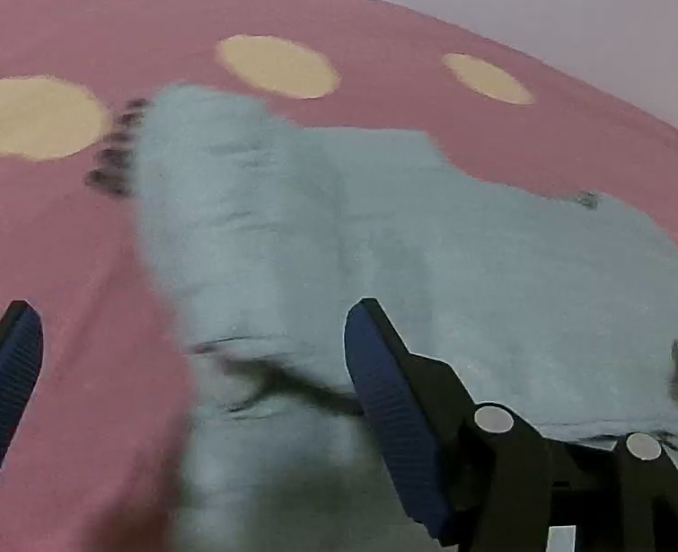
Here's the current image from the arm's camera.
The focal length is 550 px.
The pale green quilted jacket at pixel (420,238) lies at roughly 32 cm from the camera.
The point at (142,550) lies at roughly 18 cm from the camera.
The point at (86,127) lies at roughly 32 cm from the camera.
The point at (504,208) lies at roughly 38 cm from the camera.
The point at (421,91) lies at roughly 50 cm from the camera.
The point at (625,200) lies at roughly 51 cm from the camera.
